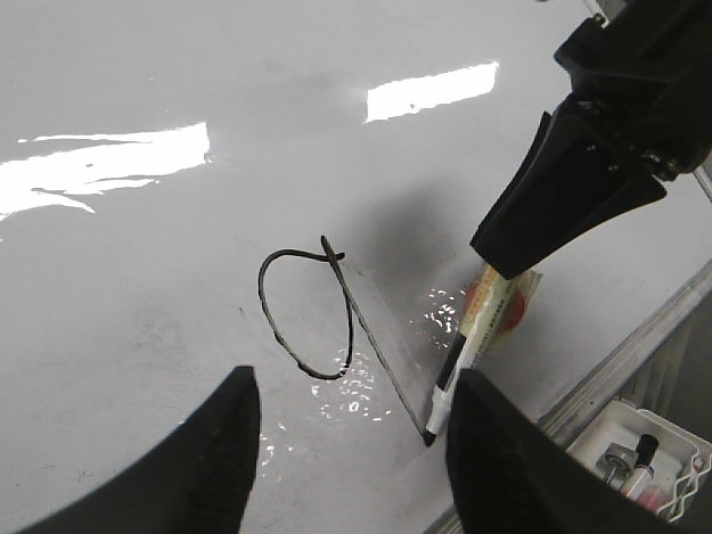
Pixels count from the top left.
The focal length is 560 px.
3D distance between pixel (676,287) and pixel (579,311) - 6 inches
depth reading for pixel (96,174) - 9 inches
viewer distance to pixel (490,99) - 16 inches
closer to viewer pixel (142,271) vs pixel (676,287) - pixel (142,271)
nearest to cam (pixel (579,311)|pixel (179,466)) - pixel (179,466)
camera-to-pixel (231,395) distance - 4 inches
